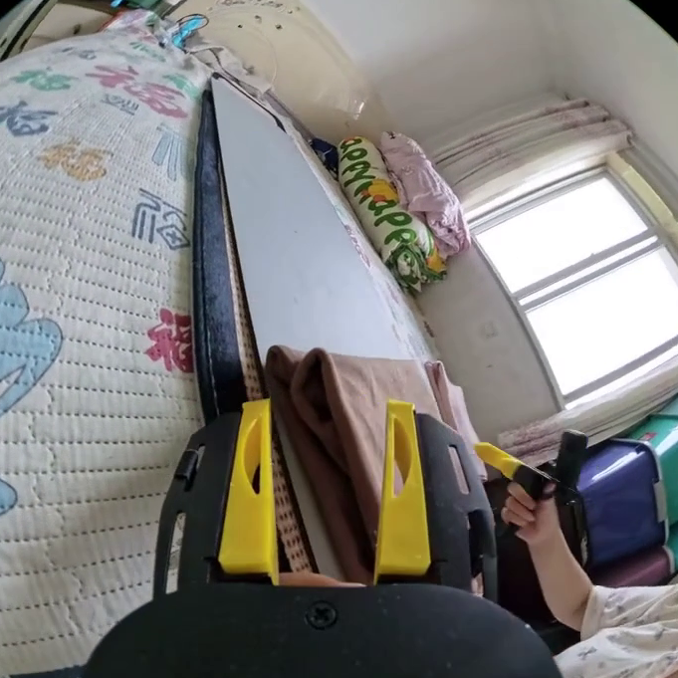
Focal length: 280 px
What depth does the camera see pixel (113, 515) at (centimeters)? around 9.4 cm
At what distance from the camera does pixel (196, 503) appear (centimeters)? around 6.5 cm
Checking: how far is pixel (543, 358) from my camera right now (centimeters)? around 149.5 cm
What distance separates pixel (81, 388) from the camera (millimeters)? around 115 mm
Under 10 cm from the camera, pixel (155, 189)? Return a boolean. false
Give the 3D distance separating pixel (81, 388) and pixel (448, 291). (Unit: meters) around 2.056 m
